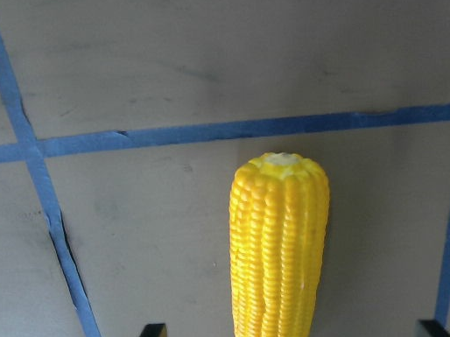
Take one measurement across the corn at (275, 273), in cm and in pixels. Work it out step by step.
Actual size ≈ 4.8 cm
Endpoints: (231, 273), (319, 273)
Size in the image = 319 - 231 = 88 px
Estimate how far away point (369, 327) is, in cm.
28.8
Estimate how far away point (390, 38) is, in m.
0.204
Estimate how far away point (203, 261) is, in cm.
25.7
